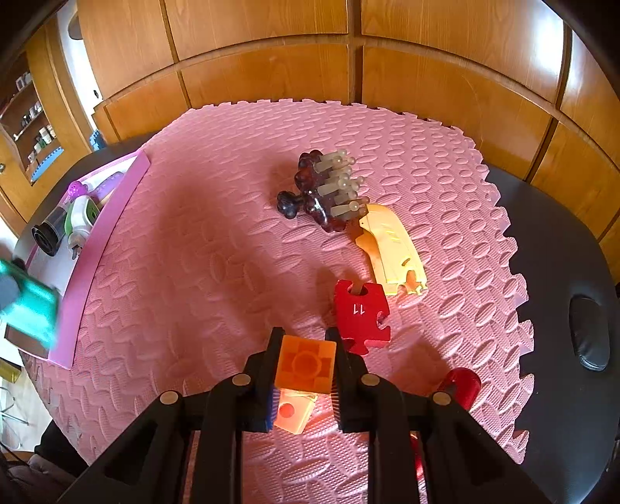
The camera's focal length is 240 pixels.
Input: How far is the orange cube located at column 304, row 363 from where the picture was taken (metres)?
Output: Around 0.081 metres.
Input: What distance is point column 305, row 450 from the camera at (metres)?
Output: Around 0.107 metres.
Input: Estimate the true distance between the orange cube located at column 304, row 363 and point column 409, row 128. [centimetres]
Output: Around 36.2 centimetres.
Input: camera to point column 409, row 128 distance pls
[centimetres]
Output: Around 29.1 centimetres.
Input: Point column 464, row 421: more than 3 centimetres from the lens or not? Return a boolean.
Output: True
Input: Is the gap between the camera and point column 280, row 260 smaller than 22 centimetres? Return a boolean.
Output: True
